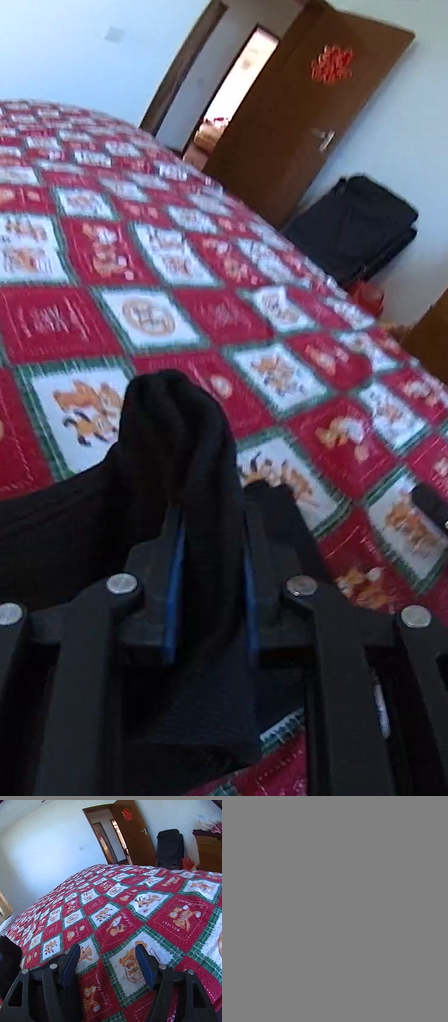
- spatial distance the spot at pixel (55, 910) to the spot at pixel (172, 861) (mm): 1850
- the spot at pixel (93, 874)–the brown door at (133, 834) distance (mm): 2060
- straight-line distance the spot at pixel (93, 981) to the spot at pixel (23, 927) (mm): 728
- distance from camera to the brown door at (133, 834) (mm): 1964
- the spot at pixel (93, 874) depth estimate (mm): 790
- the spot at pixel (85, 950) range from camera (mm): 203
